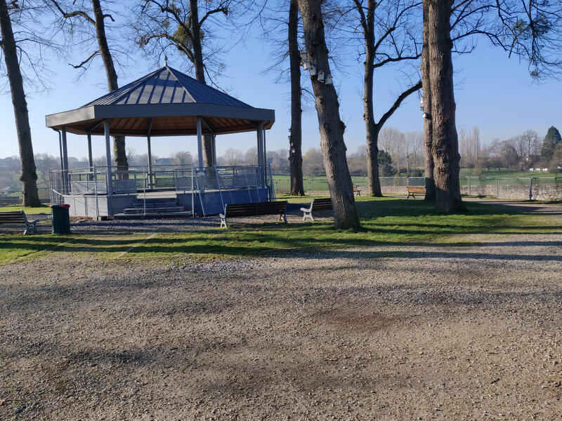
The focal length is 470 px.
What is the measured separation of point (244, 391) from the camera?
11.4 ft

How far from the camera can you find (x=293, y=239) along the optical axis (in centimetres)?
1084

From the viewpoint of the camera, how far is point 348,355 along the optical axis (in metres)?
4.12

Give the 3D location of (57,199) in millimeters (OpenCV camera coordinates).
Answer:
(-8697, -425, 18188)

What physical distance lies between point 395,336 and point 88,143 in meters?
18.8

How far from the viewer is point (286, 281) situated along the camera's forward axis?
22.7 ft

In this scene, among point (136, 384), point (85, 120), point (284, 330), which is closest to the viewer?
point (136, 384)

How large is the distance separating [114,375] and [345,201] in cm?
851

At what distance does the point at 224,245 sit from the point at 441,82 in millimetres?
9430

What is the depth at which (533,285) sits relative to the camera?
622cm

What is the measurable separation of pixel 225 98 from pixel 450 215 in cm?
1011

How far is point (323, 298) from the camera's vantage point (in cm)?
598

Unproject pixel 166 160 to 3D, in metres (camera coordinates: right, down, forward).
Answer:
(-8.30, -3.63, 33.72)

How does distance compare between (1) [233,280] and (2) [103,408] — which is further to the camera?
(1) [233,280]

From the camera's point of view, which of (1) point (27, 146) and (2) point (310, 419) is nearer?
(2) point (310, 419)

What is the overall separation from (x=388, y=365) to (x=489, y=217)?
474 inches

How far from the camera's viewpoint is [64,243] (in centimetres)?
1116

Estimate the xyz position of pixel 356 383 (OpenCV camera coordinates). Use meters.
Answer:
(0.58, 1.33, 3.58)

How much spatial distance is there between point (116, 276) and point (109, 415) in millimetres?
4635

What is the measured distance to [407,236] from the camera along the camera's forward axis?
11133 mm

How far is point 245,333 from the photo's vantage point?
4.75 meters

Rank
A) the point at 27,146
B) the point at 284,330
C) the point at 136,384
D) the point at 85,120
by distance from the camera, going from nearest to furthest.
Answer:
the point at 136,384 → the point at 284,330 → the point at 85,120 → the point at 27,146
